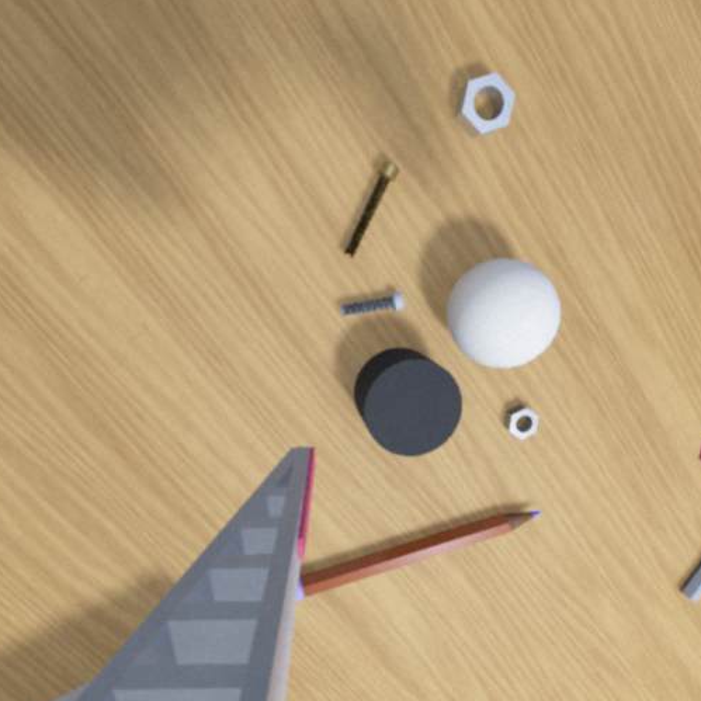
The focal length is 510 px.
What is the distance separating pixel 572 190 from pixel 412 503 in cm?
15.5

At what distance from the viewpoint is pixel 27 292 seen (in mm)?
194

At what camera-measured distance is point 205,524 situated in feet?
0.725

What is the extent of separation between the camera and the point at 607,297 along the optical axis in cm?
23.1

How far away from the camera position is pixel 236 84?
19.2 cm

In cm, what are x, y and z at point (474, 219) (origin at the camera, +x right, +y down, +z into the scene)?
(5.2, -5.5, 21.5)

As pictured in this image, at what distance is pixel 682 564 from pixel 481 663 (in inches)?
4.66

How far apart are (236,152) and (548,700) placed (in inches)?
12.27

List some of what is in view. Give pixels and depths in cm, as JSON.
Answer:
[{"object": "nut", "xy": [527, 424], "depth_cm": 23.3}, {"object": "ball", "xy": [503, 312], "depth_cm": 18.1}, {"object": "pencil", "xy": [410, 552], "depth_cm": 22.9}, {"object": "cylinder", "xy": [408, 402], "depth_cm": 19.7}, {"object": "bolt", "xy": [374, 305], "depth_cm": 20.9}]

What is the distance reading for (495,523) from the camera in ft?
0.768

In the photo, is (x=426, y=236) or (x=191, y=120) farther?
(x=426, y=236)

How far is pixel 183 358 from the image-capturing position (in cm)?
20.7

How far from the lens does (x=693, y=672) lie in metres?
0.280

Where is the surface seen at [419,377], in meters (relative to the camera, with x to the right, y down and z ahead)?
(0.027, 0.010, 0.196)

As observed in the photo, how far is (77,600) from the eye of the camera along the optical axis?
21.9cm

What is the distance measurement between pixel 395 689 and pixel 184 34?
11.96 inches
